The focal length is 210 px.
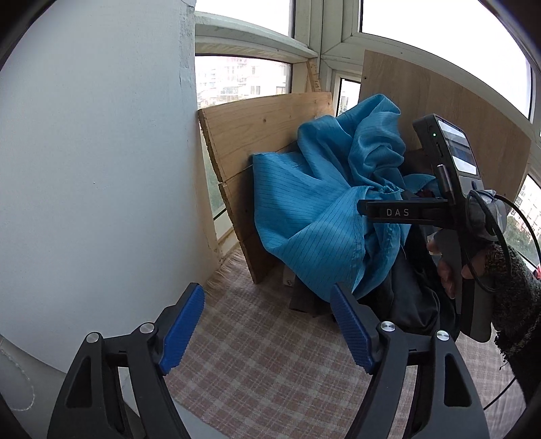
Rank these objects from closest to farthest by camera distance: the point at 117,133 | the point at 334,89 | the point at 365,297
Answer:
the point at 117,133 → the point at 365,297 → the point at 334,89

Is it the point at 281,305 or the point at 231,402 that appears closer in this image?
the point at 231,402

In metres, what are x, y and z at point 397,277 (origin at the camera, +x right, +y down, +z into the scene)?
(0.185, 0.071, 0.251)

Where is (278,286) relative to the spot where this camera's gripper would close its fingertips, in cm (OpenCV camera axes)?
(1.6, 5.8, 18.8)

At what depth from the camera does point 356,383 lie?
0.663ft

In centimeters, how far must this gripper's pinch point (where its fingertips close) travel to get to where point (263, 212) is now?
12.4

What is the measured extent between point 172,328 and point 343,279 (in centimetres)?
15.8

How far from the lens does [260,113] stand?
0.254 m

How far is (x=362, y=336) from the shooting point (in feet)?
0.220

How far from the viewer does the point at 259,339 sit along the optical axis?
254mm

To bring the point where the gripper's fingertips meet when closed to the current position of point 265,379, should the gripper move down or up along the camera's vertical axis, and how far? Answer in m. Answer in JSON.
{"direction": "down", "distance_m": 0.157}

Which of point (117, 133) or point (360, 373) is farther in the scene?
point (360, 373)

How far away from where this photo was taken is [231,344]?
246mm

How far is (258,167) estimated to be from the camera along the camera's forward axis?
241 millimetres

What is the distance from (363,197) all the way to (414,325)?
198mm

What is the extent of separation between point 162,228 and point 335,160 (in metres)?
0.266

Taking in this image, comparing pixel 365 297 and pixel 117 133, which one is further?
pixel 365 297

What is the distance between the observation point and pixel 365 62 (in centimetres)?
32.7

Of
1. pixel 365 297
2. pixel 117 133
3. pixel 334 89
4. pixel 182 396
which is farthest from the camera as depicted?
pixel 334 89

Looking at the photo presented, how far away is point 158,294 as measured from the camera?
0.222 m

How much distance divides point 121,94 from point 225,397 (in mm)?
329

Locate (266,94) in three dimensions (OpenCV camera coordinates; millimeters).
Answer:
(-2, -280, 373)

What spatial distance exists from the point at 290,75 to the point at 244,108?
31.2cm

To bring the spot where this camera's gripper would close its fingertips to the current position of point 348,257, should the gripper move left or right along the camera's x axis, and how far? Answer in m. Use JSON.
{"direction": "right", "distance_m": 0.076}

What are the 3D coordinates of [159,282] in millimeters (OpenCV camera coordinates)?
(-130, 66, 218)

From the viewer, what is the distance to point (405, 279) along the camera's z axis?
24.9 cm

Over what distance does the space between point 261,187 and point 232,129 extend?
78 millimetres
